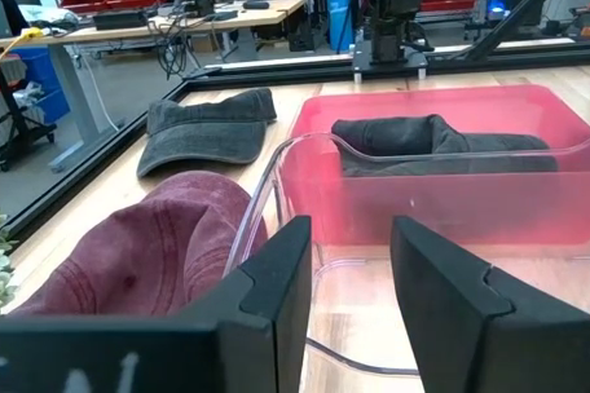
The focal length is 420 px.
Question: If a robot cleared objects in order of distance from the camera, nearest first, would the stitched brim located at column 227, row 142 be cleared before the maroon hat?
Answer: no

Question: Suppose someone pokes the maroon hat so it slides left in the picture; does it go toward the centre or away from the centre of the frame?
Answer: away from the centre

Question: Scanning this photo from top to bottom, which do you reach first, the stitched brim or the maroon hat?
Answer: the stitched brim

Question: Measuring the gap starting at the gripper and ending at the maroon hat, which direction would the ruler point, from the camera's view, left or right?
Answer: left

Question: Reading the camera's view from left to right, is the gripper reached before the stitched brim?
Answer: no

